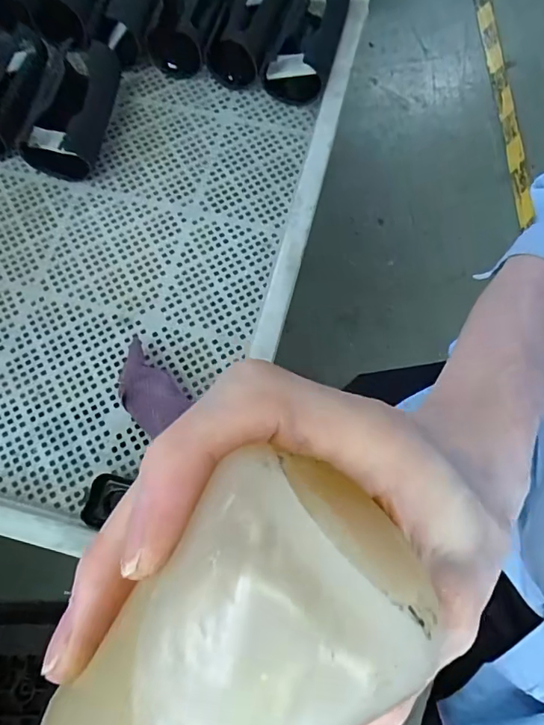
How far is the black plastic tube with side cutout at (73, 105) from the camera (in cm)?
62.0
